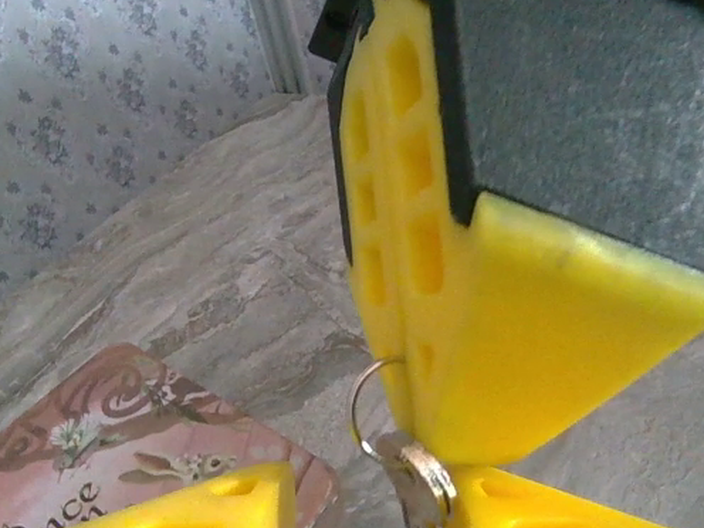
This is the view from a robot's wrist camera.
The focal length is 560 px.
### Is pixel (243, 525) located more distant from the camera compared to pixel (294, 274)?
no

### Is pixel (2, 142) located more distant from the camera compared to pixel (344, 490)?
yes

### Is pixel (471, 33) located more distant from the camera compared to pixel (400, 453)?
no

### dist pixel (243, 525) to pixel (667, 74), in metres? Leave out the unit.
0.073

